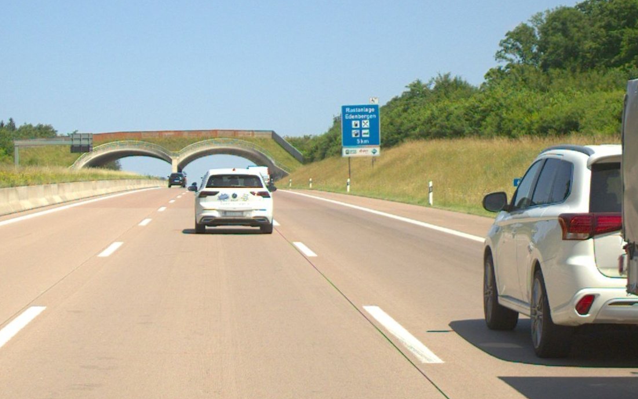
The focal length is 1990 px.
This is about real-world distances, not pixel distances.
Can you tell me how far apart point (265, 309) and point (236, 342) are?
3694 millimetres

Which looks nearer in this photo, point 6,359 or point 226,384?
point 226,384

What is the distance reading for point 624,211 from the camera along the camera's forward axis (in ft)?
45.2

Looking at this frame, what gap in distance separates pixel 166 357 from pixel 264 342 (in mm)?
1584

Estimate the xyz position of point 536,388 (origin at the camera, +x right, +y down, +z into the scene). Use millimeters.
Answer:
(1465, 1268, 13473)

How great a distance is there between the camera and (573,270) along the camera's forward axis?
14.8 meters

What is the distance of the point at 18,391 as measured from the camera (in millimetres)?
12995

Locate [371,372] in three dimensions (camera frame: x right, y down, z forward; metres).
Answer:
(0.38, 1.24, 14.41)

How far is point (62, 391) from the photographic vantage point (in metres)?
13.0

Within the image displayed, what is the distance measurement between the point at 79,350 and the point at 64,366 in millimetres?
1120

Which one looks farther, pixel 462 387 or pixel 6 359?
pixel 6 359

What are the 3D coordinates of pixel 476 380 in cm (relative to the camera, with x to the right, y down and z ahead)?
(109, 125, 1392)

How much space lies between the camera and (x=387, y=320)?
19.1 m

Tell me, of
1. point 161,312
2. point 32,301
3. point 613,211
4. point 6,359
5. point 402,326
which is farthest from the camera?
point 32,301

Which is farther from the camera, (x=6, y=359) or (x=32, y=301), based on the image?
(x=32, y=301)

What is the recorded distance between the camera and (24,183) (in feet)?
209

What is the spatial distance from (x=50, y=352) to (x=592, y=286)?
4419mm

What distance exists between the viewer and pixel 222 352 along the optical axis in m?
15.8

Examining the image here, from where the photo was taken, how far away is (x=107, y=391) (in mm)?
13062

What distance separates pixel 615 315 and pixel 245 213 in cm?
2843

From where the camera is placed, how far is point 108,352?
51.8 feet

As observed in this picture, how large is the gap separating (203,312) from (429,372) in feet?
18.9

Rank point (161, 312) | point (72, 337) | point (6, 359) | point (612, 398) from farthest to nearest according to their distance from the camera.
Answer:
point (161, 312) → point (72, 337) → point (6, 359) → point (612, 398)
